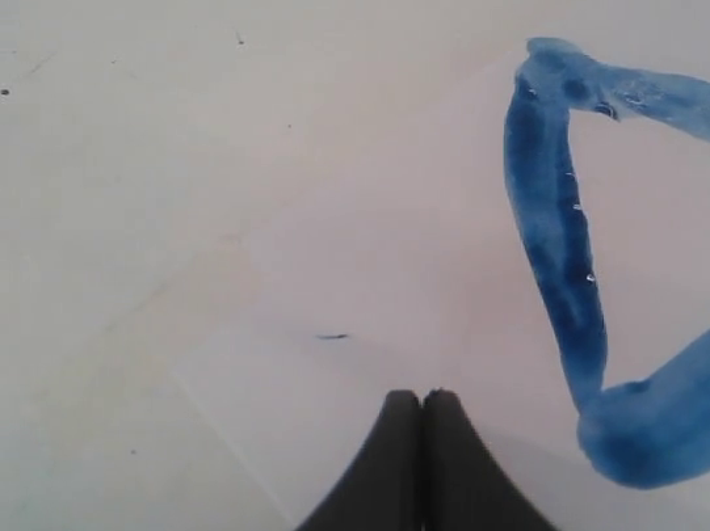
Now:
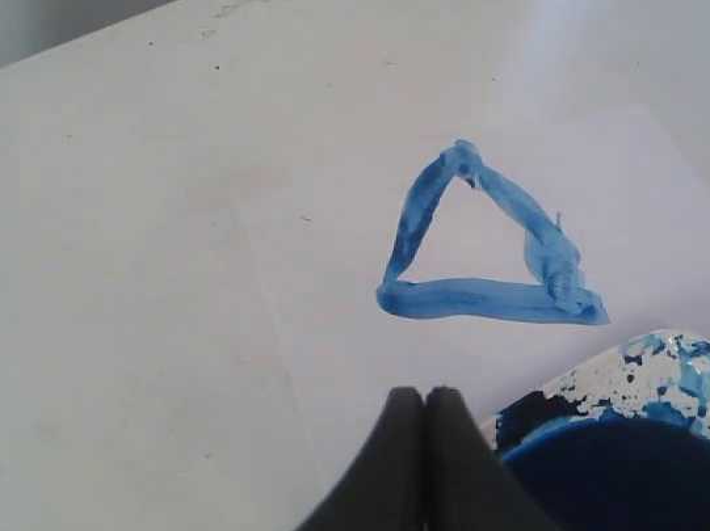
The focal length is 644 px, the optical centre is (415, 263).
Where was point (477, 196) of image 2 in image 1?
[633, 128]
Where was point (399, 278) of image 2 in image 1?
[606, 385]
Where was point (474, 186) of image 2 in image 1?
[618, 115]
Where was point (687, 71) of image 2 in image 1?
out of view
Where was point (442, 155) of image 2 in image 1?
[521, 81]
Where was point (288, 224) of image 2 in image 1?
[305, 368]
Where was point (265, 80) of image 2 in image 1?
[114, 79]
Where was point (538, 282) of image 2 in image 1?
out of view
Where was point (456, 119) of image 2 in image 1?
[501, 7]
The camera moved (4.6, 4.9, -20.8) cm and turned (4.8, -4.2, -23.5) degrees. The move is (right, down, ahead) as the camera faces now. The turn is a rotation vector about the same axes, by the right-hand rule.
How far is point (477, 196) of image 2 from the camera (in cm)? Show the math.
In image 1: (633, 128)
Lens distortion: small
Without the rotation = (633, 128) rotated by (-4.8, 4.2, 23.5) degrees = (710, 288)
Shift in x = 710 - 477 = 233 px
Pixels from centre = 710 - 415 = 295 px
Depth = (focal length * move right - pixels from centre * move ahead) / shift = (644 * 4.6 - 295 * (-20.8)) / 233 = (2962.4 - (-6136)) / 233 = 9098.4 / 233 = 39.0 cm
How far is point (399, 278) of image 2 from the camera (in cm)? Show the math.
In image 1: (606, 385)
Lens distortion: small
Without the rotation = (606, 385) rotated by (-4.8, 4.2, 23.5) degrees = (583, 523)
Shift in y = 523 - 278 = 245 px
Pixels from centre = 523 - 263 = 260 px
Depth = (focal length * move down - pixels from centre * move ahead) / shift = (644 * 4.9 - 260 * (-20.8)) / 245 = (3155.6 - (-5408)) / 245 = 8563.6 / 245 = 35.0 cm
